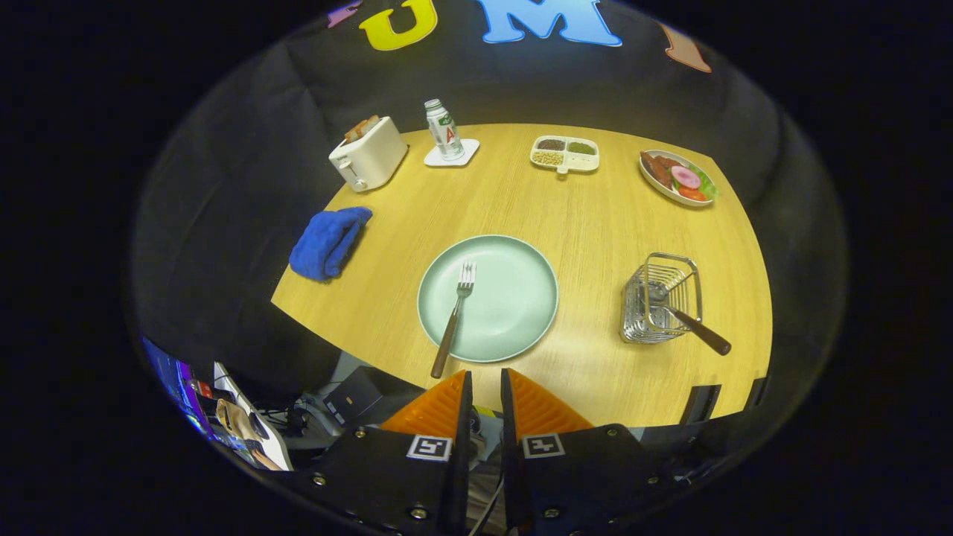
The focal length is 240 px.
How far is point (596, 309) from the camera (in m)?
0.32
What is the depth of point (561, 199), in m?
0.43
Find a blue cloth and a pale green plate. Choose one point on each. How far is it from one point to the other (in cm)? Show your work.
Blue cloth: at (329, 243), depth ≈ 42.1 cm
Pale green plate: at (513, 312), depth ≈ 34.1 cm
Difference across the image ≈ 38.0 cm
Depth difference = 42.1 - 34.1 = 8.0 cm
Total distance = sqrt(difference across the image^2 + depth difference^2) = sqrt(38.0^2 + 8.0^2) = 38.8 cm
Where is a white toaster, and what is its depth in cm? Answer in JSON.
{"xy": [369, 152], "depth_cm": 49.0}
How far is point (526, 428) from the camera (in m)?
0.08
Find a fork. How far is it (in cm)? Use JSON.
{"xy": [453, 316], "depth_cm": 32.9}
